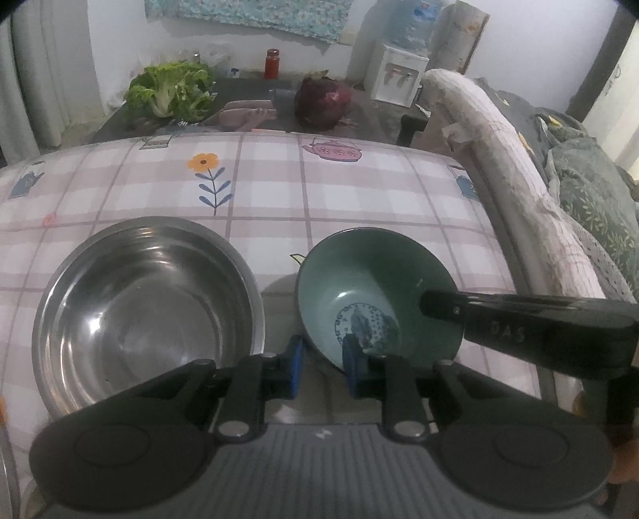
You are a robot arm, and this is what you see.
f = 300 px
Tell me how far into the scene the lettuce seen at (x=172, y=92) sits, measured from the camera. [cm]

38.4 centimetres.

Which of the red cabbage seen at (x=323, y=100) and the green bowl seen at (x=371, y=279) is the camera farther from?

The red cabbage.

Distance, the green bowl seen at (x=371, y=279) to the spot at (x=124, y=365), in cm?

19.2 centimetres.

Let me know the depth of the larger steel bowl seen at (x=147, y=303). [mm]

197 millimetres.

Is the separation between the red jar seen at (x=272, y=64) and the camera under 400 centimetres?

Yes.

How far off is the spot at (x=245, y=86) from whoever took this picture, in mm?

541 millimetres.

